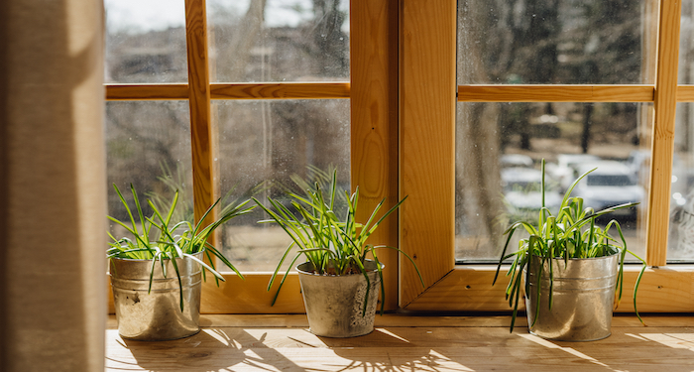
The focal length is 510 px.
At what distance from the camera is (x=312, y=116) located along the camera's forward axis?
1153 millimetres

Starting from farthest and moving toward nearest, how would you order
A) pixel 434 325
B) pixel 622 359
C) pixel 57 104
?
pixel 434 325 → pixel 622 359 → pixel 57 104

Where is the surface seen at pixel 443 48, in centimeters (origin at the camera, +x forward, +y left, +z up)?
(109, -21, 30)

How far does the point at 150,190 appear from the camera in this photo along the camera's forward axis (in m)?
1.18

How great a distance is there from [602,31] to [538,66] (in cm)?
16

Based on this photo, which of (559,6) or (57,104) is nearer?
(57,104)

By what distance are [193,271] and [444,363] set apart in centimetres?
51

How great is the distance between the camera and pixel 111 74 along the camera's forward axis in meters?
1.16

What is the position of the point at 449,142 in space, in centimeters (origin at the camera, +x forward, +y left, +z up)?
(111, -22, 10)

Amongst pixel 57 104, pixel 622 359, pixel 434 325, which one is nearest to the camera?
pixel 57 104

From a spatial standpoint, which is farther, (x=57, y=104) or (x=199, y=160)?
(x=199, y=160)

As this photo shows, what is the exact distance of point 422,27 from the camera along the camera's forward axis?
1088mm

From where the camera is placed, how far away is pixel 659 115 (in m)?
1.11

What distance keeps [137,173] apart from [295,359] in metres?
0.58

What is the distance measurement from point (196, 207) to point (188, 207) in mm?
35

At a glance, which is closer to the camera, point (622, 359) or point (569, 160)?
point (622, 359)

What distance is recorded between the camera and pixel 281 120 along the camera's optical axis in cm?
116

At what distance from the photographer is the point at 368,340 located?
102 cm

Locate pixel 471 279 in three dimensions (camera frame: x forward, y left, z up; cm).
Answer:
(115, -28, -21)

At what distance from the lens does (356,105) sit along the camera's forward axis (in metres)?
1.13

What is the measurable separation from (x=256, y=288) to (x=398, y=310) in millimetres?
330

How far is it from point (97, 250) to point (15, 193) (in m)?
0.10

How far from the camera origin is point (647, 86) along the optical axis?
1.11 meters
